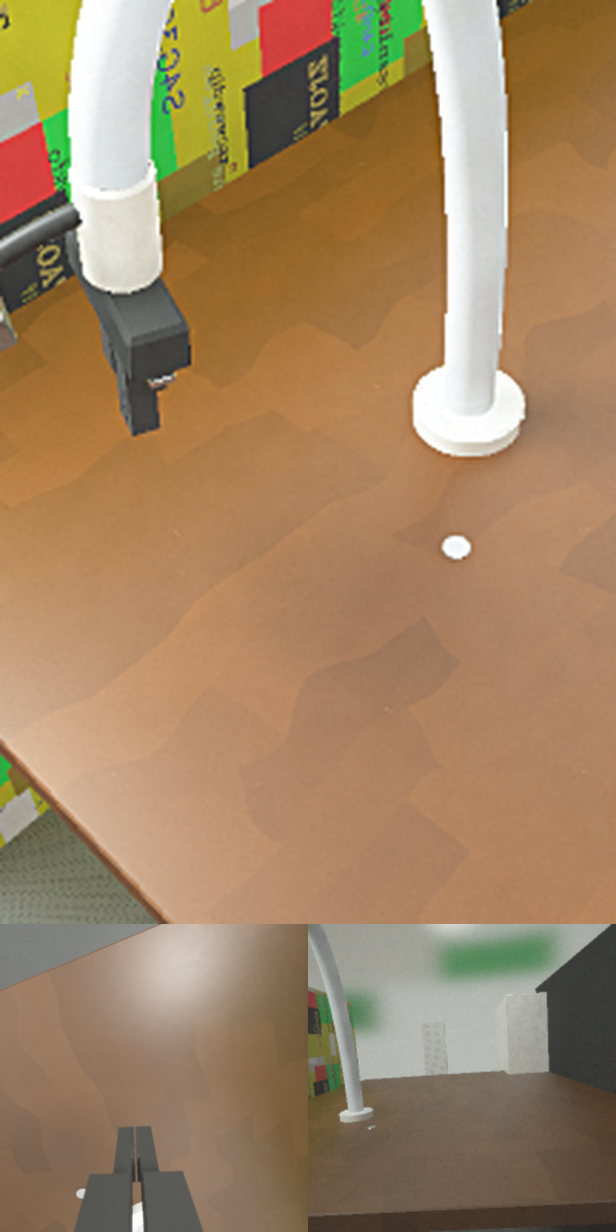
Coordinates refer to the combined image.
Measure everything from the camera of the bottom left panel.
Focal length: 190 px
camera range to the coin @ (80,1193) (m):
0.320
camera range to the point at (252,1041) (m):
0.302
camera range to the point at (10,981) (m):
0.935
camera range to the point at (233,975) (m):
0.272
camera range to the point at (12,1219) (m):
0.313
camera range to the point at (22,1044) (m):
0.246
